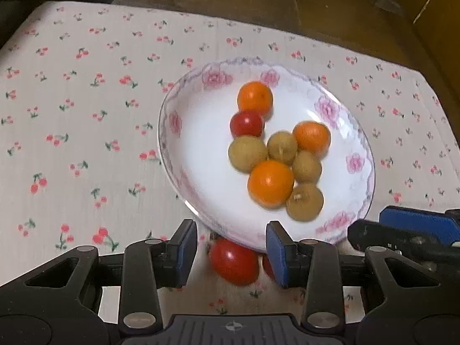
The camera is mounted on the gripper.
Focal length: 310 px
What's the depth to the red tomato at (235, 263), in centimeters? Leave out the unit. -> 19.2
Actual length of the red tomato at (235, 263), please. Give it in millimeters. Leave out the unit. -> 35
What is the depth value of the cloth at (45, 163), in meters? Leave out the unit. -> 0.213
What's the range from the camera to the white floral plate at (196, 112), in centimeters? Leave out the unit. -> 26.2
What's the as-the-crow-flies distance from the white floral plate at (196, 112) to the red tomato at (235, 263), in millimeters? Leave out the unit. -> 130
